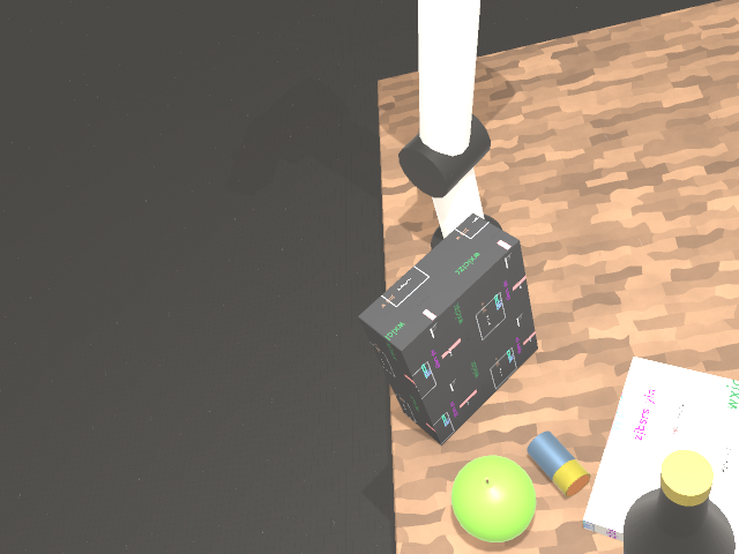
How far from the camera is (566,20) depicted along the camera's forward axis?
7.538 feet

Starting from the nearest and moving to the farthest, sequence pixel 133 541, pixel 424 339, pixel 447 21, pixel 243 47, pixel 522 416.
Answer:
pixel 447 21 → pixel 424 339 → pixel 522 416 → pixel 133 541 → pixel 243 47

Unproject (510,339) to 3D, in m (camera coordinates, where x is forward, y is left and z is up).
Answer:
(0.835, -0.156, -0.069)

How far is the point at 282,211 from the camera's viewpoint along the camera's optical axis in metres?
2.106

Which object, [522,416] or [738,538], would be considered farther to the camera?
[522,416]

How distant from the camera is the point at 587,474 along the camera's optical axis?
0.762 metres

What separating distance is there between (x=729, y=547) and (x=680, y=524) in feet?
0.216

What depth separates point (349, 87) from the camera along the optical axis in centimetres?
237.7

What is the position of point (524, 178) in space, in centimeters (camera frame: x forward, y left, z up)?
(106.6, -21.8, 13.9)

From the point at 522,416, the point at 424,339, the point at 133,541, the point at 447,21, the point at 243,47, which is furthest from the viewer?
the point at 243,47

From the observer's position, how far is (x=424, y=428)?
2.817 feet

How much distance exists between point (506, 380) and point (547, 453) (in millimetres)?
118

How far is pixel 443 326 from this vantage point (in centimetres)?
72.7

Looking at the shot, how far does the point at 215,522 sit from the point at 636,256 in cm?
106.0

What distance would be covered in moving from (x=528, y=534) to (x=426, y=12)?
0.515 m

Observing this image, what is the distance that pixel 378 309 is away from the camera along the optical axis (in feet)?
2.409

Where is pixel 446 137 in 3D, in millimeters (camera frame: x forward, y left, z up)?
(801, -81, 147)

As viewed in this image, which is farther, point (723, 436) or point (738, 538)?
point (723, 436)

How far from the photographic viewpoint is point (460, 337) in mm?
758

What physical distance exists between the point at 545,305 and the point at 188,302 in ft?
4.143

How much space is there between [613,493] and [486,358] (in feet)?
0.603

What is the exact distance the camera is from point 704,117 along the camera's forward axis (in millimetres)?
1048

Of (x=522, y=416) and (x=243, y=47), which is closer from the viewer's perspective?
(x=522, y=416)
